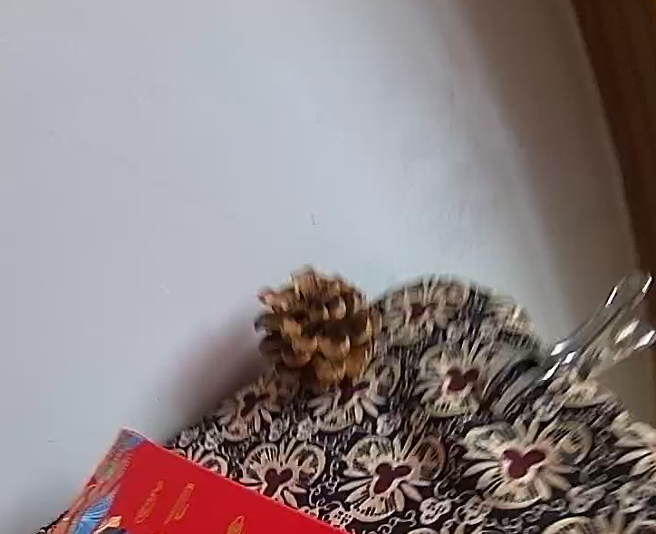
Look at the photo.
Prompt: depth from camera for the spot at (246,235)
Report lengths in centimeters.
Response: approximately 32.4 cm

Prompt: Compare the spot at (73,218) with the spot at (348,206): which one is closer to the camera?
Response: the spot at (73,218)

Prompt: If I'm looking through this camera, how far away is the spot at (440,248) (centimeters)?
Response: approximately 37.2 cm

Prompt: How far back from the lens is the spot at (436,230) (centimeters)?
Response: approximately 36.7 cm

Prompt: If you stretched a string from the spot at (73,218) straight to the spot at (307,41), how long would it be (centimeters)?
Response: approximately 13.2 cm

